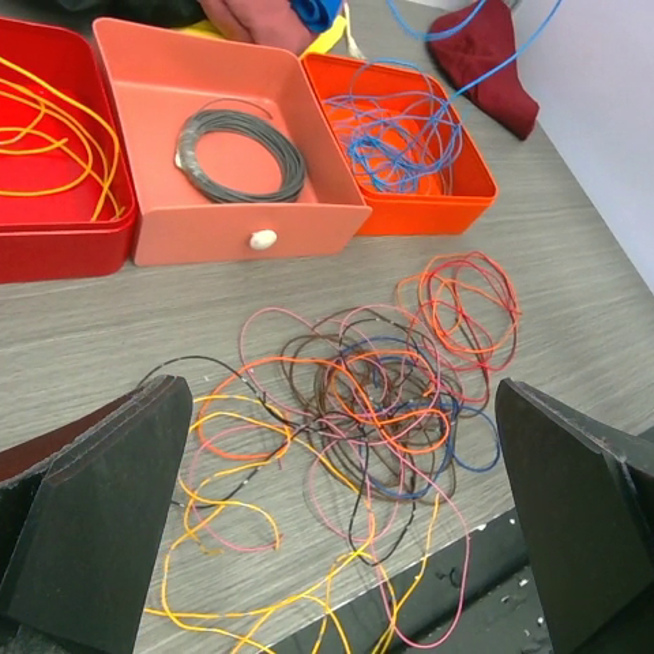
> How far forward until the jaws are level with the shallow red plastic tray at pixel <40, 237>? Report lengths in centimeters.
16.6 centimetres
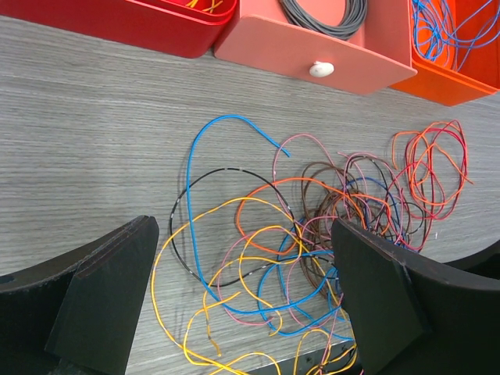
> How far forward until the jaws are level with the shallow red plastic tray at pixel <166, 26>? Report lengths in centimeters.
14.1 centimetres
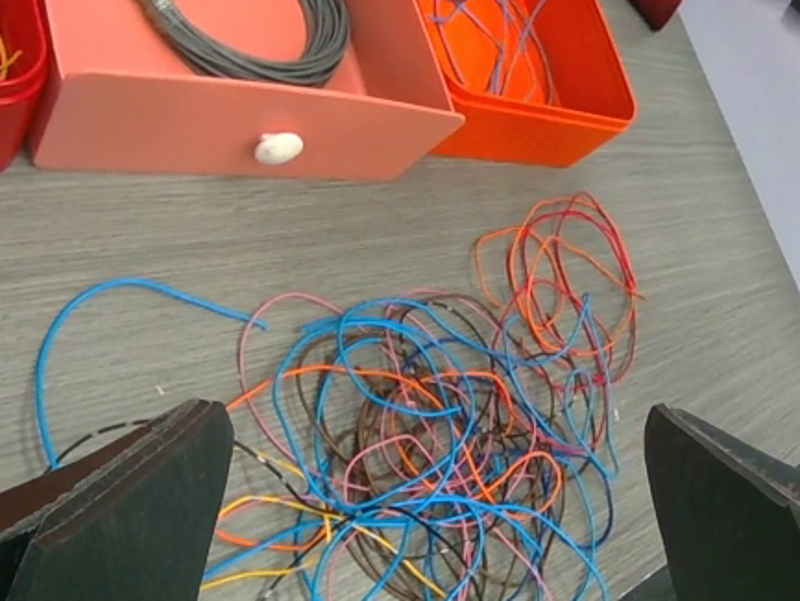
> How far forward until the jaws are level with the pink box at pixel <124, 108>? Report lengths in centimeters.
15.2 centimetres
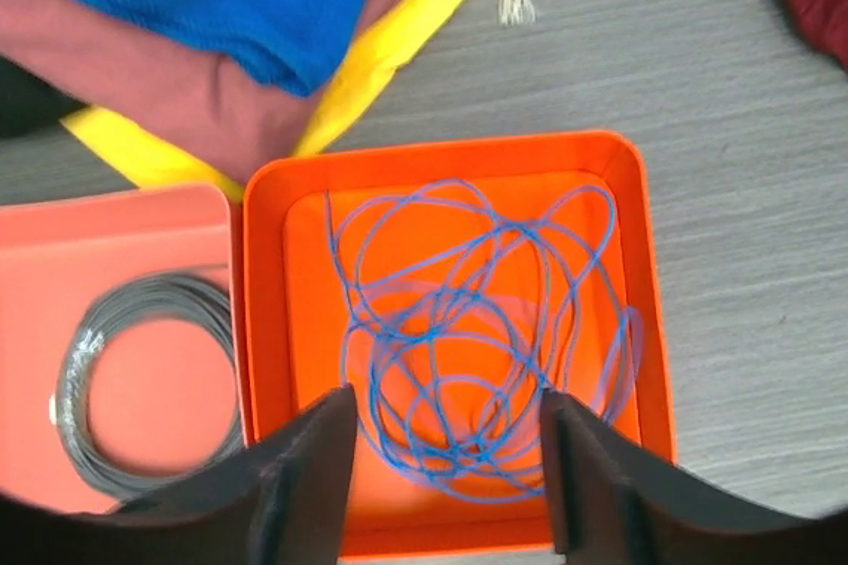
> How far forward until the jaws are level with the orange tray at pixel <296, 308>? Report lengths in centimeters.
13.0 centimetres
